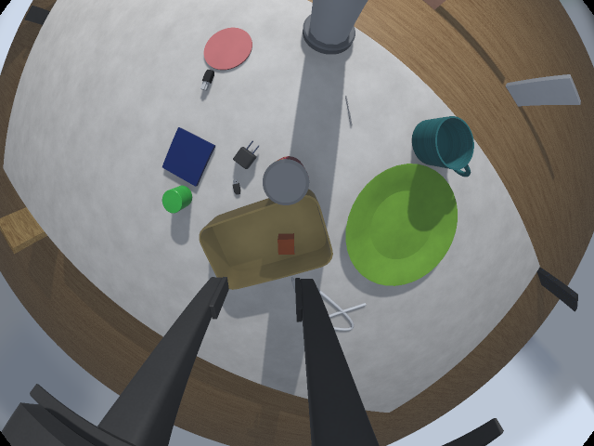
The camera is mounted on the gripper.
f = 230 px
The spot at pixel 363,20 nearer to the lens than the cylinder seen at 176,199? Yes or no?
No
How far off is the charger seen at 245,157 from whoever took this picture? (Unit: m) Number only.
0.343
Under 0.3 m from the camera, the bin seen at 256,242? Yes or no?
No
